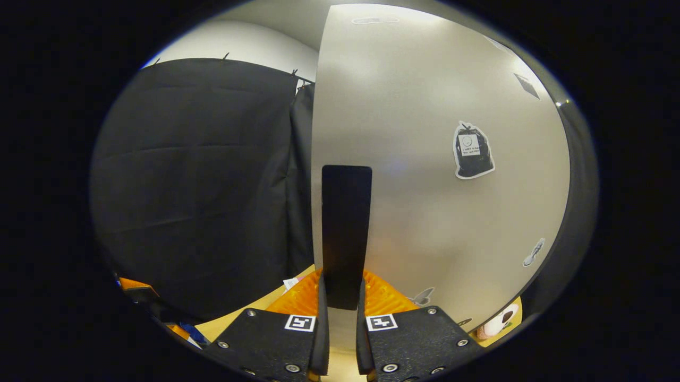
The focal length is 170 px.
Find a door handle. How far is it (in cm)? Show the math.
Pixel: (346, 233)
Edges: (322, 237), (367, 239)
Size in the image = sqrt((367 - 322)^2 + (239 - 237)^2) = 45 px
Physical size ≈ 3.3 cm
Distance = focal length * physical size / size in the image = 170 * 3.3 / 45 = 12.5 cm
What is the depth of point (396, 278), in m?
0.14
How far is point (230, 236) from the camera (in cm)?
68.6
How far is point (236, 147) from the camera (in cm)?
67.6
